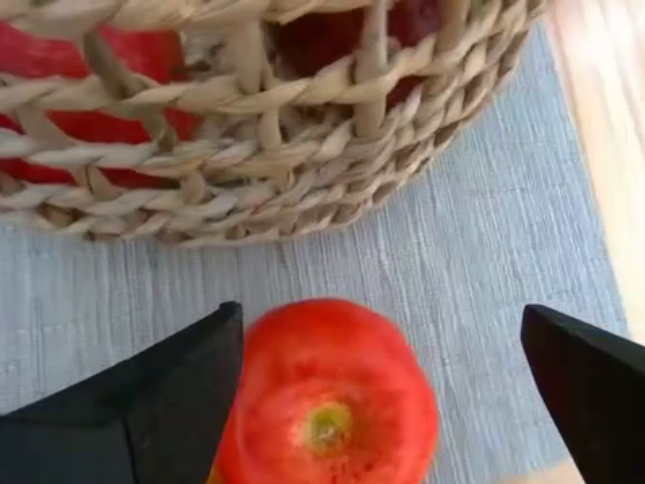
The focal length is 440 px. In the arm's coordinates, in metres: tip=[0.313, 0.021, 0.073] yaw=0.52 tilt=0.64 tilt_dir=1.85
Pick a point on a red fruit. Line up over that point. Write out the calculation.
Red fruit: pixel (324, 403)
Spot straight below the gripper: (370, 325)
Error right in the picture: about -0.014 m
Error up in the picture: about -0.022 m
Picture right, in the arm's axes = (cos(yaw), sin(yaw)) = (cos(0.52), sin(0.52)) = (0.868, 0.497)
Picture up, in the arm's axes = (-sin(yaw), cos(yaw)) = (-0.497, 0.868)
Move = error right * picture right + error up * picture up = -0.014 * (0.868, 0.497) + (-0.022) * (-0.497, 0.868) = (-0.001, -0.026) m
Target = tip + move = (0.313, 0.021) + (-0.001, -0.026) = (0.312, -0.005) m
Length of the move = sqrt((-0.001)^2 + (-0.026)^2) = 0.026 m
Lined up to begin with (within 0.02 m)? 0.026 >= 0.02, so no
